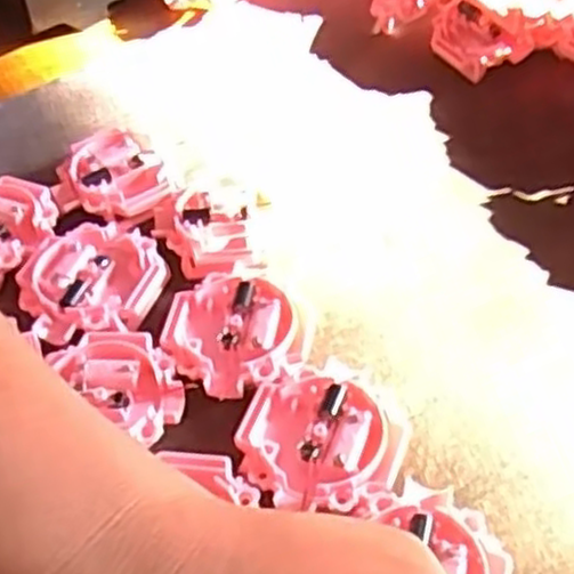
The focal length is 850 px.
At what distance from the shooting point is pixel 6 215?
0.351 meters

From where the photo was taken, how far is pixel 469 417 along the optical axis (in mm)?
289

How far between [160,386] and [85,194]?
10.3 centimetres

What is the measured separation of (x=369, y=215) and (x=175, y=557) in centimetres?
20.1

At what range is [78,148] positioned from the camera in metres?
0.372

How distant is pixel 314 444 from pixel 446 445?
0.047m

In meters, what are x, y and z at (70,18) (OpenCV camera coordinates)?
(-0.116, -0.144, 0.460)

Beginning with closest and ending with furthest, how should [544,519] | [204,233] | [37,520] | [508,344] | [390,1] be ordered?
[37,520]
[544,519]
[508,344]
[204,233]
[390,1]

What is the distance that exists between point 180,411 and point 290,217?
9.9cm

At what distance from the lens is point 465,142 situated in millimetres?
381

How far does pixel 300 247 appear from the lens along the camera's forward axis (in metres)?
0.341

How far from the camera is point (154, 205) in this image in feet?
1.162

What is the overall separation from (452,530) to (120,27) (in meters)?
0.336

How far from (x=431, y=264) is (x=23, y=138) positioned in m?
0.203

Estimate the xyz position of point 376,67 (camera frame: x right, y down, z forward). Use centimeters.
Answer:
(4.5, -11.0, 42.2)

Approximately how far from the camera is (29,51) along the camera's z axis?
0.461 m

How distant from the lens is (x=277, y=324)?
303 millimetres

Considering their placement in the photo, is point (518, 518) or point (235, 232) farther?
point (235, 232)

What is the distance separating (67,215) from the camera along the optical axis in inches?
13.98

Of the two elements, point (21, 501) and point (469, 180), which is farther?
point (469, 180)

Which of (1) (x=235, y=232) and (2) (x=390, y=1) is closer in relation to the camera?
(1) (x=235, y=232)

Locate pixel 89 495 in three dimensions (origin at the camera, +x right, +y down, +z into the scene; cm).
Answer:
(-4.3, 4.6, 19.2)

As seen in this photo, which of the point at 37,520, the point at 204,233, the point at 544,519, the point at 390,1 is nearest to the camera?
the point at 37,520
